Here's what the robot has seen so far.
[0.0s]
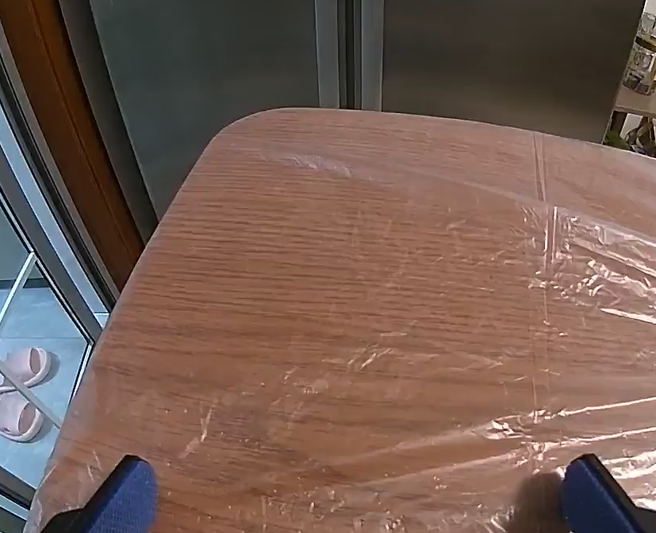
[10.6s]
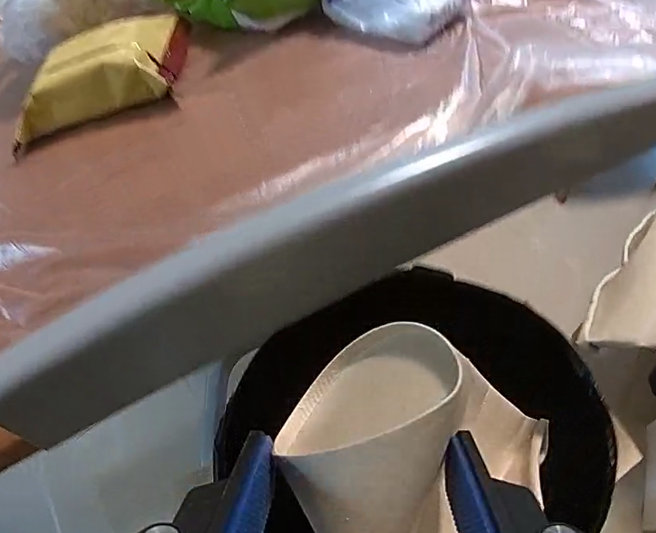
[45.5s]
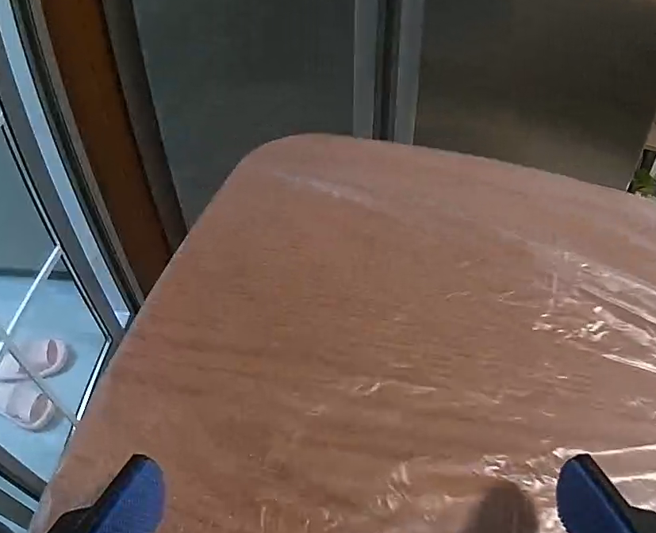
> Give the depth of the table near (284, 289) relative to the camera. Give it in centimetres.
about 16.4 centimetres
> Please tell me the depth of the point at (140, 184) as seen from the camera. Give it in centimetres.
about 98.8 centimetres
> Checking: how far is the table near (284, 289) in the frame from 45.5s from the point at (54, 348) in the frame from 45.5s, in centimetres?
about 126.8 centimetres
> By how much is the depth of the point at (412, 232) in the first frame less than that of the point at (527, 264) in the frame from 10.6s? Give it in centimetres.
97.4 centimetres
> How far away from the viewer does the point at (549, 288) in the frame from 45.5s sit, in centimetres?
about 16.2 centimetres
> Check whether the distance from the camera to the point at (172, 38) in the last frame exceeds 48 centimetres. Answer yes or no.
yes
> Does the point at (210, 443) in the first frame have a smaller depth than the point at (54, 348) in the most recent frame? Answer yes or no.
yes
